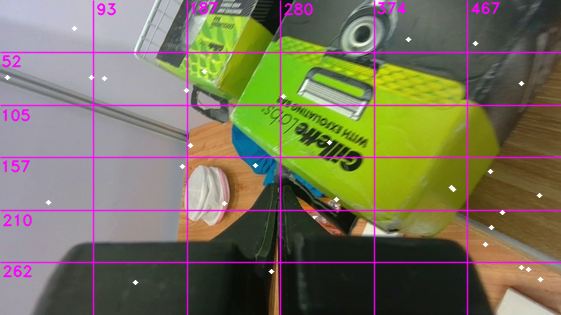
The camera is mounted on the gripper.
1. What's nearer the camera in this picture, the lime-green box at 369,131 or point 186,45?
The lime-green box at 369,131.
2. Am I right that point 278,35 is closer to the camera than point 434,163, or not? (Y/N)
N.
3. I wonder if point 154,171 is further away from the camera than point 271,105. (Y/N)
Y.
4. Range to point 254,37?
155 mm.
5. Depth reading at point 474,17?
77 mm.
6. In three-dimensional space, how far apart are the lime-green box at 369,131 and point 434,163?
21 mm.
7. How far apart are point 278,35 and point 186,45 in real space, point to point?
84 mm.
